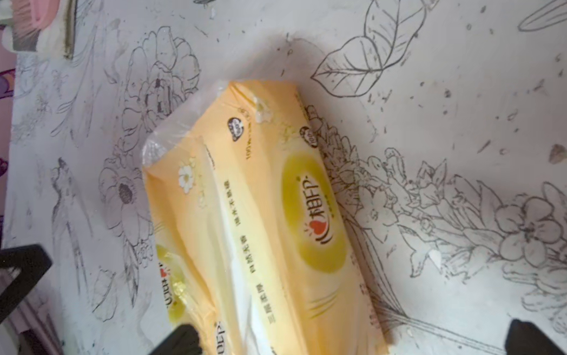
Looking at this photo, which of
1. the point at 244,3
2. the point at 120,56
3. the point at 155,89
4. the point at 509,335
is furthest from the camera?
the point at 120,56

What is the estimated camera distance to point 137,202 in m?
0.32

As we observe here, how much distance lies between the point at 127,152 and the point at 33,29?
239 millimetres

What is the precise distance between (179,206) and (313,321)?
0.08 m

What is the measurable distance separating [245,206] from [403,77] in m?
0.08

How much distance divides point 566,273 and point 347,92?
10.9cm

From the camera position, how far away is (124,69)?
0.33 m

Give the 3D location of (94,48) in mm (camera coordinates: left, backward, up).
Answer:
(169, -367, 112)

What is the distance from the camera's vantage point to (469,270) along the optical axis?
0.13m

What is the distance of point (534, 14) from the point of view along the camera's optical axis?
107 mm

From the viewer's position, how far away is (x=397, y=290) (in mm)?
154

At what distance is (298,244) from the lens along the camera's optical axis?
0.14m

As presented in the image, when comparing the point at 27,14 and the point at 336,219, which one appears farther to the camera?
the point at 27,14

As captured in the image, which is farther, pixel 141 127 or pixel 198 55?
pixel 141 127

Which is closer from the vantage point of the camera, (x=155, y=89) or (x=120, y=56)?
(x=155, y=89)

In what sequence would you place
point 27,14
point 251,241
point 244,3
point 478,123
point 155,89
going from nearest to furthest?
point 478,123 → point 251,241 → point 244,3 → point 155,89 → point 27,14

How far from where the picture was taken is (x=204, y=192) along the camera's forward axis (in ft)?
0.55

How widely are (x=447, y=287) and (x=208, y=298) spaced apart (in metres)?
0.10

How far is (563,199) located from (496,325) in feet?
0.16

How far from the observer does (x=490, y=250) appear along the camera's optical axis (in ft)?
0.41

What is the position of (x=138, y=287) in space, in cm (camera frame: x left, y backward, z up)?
(10.6, -31.7, -7.7)

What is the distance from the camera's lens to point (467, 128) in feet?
0.42

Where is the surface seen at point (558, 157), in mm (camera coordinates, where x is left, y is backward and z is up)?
(-91, -106, 5)
